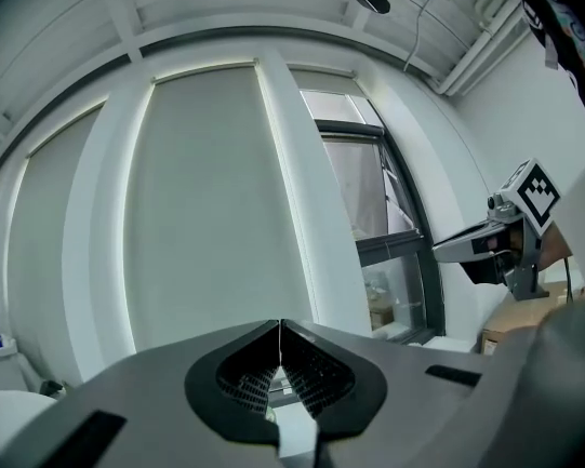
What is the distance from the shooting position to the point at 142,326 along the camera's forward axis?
19.50 inches

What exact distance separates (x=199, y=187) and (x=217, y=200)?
0.117 meters

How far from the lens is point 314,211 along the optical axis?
57.0cm

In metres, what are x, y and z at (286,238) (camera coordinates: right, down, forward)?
(-0.028, 0.019, 0.706)

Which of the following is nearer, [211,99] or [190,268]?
[190,268]

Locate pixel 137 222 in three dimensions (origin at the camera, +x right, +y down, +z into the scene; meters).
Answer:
(-0.728, -0.066, 0.587)

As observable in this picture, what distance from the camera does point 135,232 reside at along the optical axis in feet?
1.888

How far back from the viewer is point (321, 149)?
61.3 cm

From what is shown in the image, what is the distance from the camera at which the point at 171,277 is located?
576 millimetres

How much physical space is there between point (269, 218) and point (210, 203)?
0.278 meters

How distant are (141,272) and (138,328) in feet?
0.854

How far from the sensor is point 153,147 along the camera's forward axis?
67.1cm

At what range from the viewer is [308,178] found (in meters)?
0.591

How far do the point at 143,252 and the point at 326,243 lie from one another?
78.6cm

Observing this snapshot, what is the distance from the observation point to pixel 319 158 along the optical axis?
23.84 inches

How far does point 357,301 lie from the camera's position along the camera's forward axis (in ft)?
1.638

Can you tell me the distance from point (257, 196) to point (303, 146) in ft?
0.951

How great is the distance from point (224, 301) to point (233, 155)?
2.256ft

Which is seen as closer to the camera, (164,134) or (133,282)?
(133,282)

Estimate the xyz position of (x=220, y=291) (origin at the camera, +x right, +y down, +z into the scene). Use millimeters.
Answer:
(-296, 235, 608)

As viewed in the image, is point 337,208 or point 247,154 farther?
point 247,154
